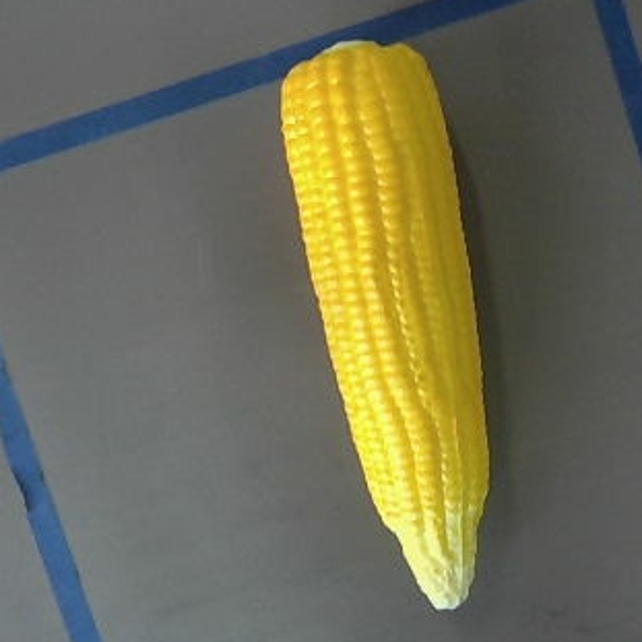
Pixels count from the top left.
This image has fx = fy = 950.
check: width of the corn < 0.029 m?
no
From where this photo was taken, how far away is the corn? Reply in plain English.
The corn sits about 0.282 m away.
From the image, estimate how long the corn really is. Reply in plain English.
around 0.182 m
